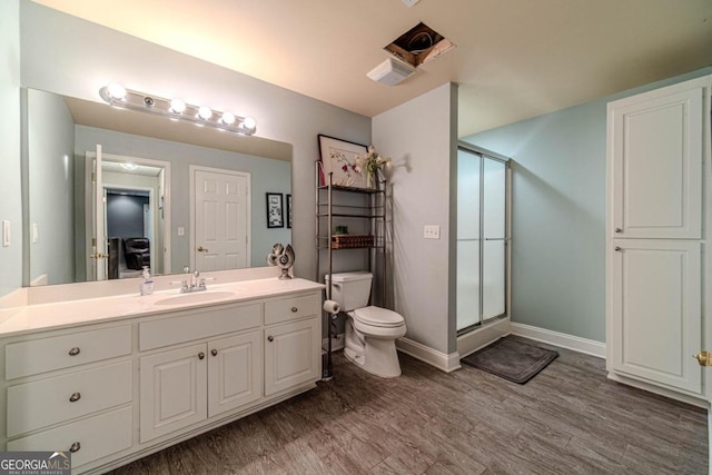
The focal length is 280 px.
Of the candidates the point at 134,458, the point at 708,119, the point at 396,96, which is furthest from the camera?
the point at 396,96

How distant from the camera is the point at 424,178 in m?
2.53

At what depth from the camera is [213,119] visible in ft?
6.67

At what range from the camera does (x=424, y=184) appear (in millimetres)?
2525

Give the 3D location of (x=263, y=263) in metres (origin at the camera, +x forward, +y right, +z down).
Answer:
(2.29, -0.76, 0.21)

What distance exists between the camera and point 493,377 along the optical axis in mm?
2256

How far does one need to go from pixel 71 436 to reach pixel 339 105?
287 cm

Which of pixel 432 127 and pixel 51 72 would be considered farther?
pixel 432 127

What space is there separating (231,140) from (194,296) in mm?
1175

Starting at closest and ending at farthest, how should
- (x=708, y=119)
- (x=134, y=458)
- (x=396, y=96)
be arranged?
(x=134, y=458), (x=708, y=119), (x=396, y=96)

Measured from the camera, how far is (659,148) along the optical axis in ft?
6.34

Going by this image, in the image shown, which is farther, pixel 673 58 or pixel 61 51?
pixel 673 58

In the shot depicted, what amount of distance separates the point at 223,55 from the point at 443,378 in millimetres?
2937

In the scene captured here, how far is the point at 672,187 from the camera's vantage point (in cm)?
189

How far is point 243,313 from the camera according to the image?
1695 millimetres

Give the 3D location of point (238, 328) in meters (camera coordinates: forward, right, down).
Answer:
(1.68, -0.71, 0.55)

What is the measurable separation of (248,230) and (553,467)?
2.34 m

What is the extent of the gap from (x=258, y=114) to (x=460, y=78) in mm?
1668

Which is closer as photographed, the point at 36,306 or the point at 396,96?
the point at 36,306

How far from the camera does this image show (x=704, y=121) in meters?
1.75

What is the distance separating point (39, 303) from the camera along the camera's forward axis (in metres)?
1.49

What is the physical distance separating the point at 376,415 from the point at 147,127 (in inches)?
93.6

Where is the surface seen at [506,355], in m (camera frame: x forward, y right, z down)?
(2.65, 1.43, 1.12)
